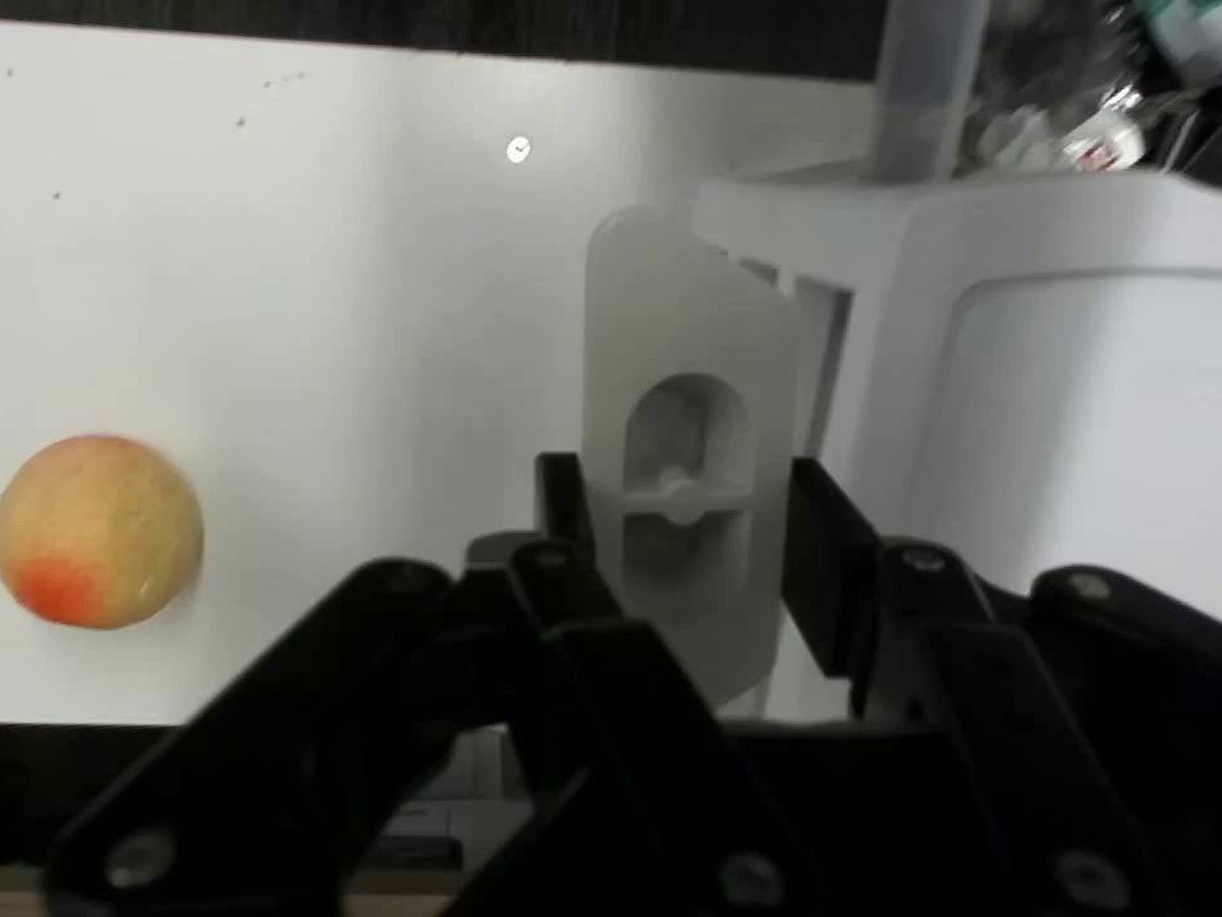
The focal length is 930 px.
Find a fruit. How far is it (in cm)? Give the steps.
Position in the image: (99, 524)
Edges: (97, 436), (97, 627)
Apparent size = 627 − 436 = 191 px
Physical size ≈ 7.1 cm
Depth = focal length × physical size / apparent size = 930 × 7.1 / 191 = 34.6 cm
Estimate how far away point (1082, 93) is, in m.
0.255
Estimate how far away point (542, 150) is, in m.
0.369
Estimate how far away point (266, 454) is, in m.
0.399
